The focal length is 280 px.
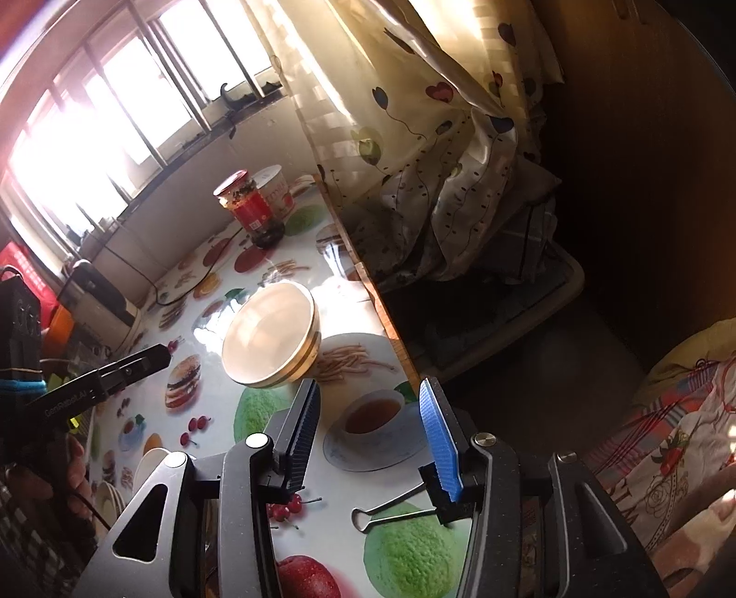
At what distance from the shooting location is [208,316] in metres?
0.417

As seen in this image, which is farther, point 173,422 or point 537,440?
point 537,440

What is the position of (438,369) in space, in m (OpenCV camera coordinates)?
(0.150, 0.119, 0.579)

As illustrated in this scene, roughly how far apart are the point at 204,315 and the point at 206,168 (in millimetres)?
376

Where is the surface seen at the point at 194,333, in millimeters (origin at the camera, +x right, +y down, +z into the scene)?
(-287, 35, 405)

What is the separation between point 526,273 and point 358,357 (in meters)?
0.461

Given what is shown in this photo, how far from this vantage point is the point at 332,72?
320 millimetres

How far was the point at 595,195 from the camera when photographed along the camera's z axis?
50.1 cm

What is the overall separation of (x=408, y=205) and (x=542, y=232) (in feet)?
0.994

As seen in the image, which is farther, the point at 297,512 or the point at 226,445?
the point at 226,445

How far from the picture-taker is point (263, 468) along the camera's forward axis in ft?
0.222

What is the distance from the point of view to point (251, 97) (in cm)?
47.4

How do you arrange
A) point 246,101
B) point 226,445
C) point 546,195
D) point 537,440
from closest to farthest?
point 226,445, point 246,101, point 546,195, point 537,440

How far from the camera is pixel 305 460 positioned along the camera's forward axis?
0.082 meters

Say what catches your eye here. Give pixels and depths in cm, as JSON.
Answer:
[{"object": "printed teacup", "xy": [375, 410], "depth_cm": 23.2}]

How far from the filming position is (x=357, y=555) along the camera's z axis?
0.160 m

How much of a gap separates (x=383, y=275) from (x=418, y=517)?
47.4 centimetres

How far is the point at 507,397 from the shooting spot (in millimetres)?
711
